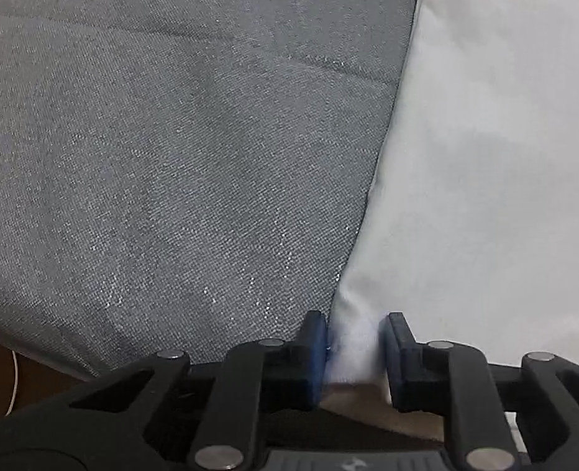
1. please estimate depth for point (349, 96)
Point (349, 96) sits about 19.8 centimetres away.
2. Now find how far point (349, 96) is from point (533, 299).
My estimate is 12.0 centimetres.
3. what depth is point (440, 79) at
19.9 centimetres.
